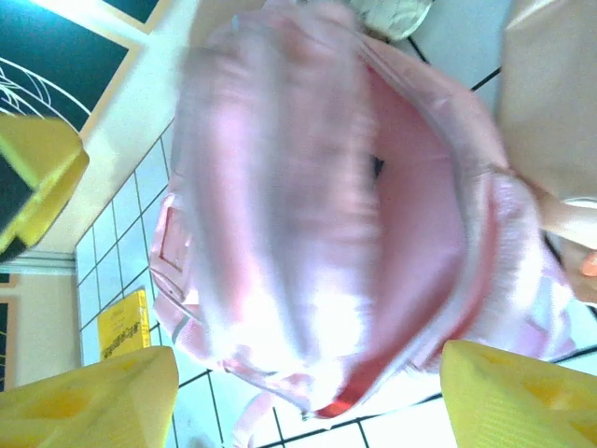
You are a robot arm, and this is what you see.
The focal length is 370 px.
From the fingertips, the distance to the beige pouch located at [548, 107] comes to twenty-five centimetres.
